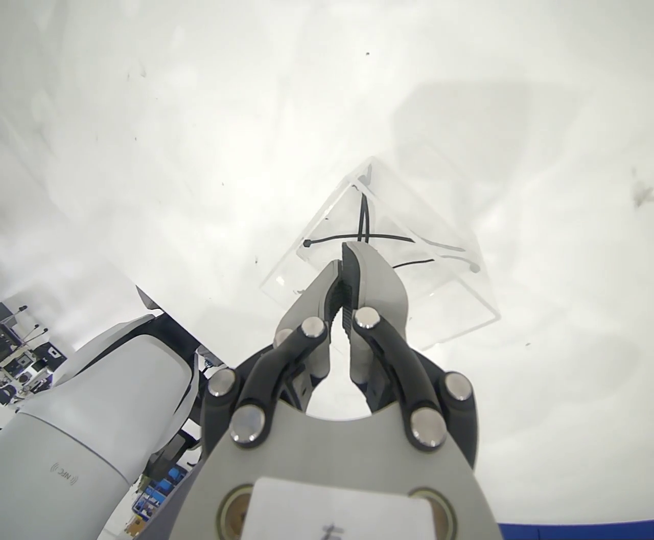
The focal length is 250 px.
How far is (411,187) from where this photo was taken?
0.129 meters

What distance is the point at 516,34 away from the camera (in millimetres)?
86

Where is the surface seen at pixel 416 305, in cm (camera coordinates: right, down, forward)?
(5.8, 3.0, 17.0)

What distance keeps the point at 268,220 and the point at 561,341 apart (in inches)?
8.13

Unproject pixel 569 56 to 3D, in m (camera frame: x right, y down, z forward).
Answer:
(0.089, -0.079, 0.084)

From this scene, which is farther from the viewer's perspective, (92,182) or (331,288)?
(92,182)

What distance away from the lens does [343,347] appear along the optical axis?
21.9 centimetres

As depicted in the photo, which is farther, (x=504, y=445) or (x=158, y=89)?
(x=504, y=445)

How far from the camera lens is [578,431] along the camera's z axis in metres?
0.187

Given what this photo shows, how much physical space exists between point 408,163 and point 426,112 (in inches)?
0.92

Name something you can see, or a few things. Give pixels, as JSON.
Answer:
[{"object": "black zip tie", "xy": [390, 237]}, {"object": "clear plastic fixture", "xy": [439, 291]}]

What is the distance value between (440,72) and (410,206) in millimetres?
61

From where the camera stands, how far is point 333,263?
12.2cm

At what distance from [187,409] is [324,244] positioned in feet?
1.855

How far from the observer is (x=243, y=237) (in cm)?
18.6

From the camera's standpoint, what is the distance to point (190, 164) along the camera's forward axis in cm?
16.6

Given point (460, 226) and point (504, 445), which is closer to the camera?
point (460, 226)

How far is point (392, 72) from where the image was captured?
105 mm
